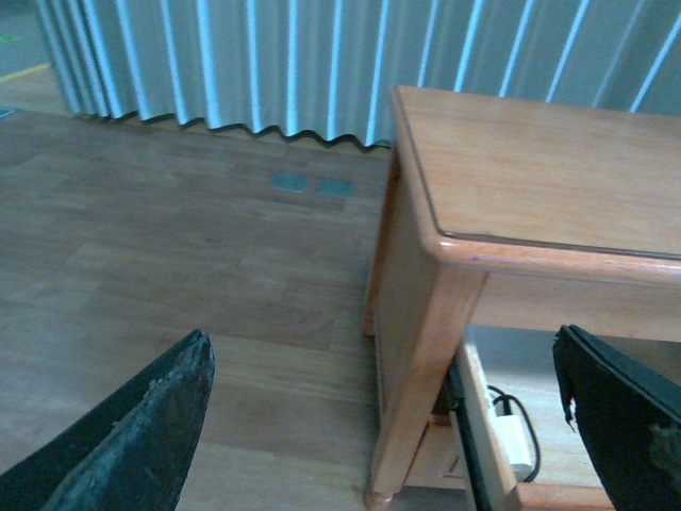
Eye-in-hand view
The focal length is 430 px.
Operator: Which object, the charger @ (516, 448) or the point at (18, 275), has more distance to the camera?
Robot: Of the charger @ (516, 448) and the point at (18, 275), the more remote from the camera is the point at (18, 275).
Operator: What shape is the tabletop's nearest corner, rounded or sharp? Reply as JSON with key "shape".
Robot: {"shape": "rounded"}
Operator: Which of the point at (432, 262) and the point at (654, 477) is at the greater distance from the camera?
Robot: Comparing the point at (654, 477) and the point at (432, 262), the more distant object is the point at (432, 262).
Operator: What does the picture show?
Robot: A wooden desk with an open drawer holding a white adapter and black cable stands on a wood-look floor near a pleated blue-grey curtain, with dark gripper fingers in the foreground.
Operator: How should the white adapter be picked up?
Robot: By its white body, not the cable.
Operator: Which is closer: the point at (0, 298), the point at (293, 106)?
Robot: From the camera's viewpoint, the closer of the point at (0, 298) and the point at (293, 106) is the point at (0, 298).
